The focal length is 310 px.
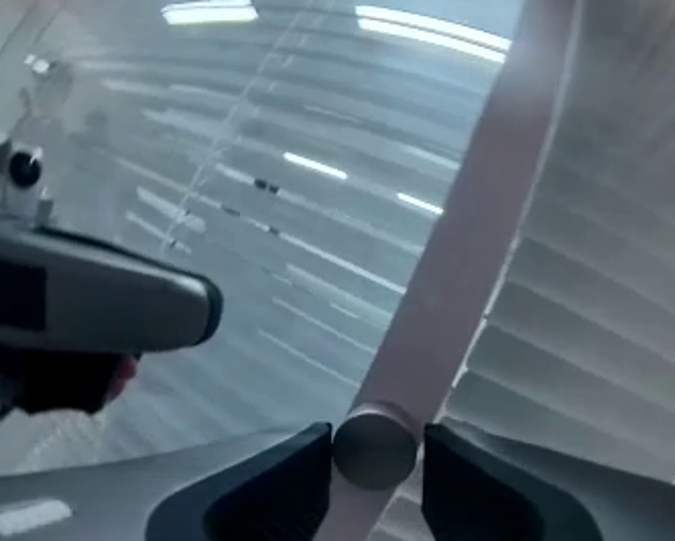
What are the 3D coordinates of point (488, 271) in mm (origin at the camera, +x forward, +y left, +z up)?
(115, -61, 0)

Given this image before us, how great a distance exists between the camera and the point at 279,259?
0.632 feet

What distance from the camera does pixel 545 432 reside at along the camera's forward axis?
12.0cm

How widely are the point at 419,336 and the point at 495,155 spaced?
0.081 meters

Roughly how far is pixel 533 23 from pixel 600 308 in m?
0.145

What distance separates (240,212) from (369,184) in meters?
0.089

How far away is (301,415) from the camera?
176 millimetres

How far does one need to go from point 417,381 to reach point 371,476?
0.042m

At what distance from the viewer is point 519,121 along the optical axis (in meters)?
0.109

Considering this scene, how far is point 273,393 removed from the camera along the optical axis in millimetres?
184

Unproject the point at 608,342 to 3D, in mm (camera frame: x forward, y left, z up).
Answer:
(114, -130, -35)

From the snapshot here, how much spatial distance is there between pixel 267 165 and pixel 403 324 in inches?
5.73

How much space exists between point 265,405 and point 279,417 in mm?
12

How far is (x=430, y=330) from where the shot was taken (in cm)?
12.3

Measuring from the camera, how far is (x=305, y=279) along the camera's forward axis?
18.6cm

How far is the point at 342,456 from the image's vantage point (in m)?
0.105

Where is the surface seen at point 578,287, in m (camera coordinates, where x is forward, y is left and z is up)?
(0.122, -0.115, -0.008)

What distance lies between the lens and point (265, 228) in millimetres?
198
